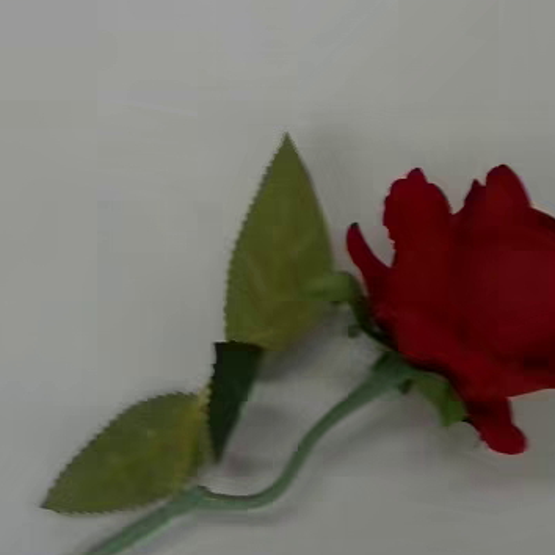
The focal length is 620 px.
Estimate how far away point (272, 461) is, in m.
0.22
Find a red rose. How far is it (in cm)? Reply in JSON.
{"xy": [499, 295], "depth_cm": 16.1}
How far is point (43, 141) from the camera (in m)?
0.22
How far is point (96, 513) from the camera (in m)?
0.20
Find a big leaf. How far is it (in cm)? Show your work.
Position in the image: (152, 449)
Opposite edges: (103, 431), (164, 497)
Span in pixels = sqrt((164 - 103)^2 + (497 - 431)^2) = 90 px
True span ≈ 3.1 cm
Distance from the camera = focal length * true span / span in pixels = 620 * 3.1 / 90 = 21.4 cm
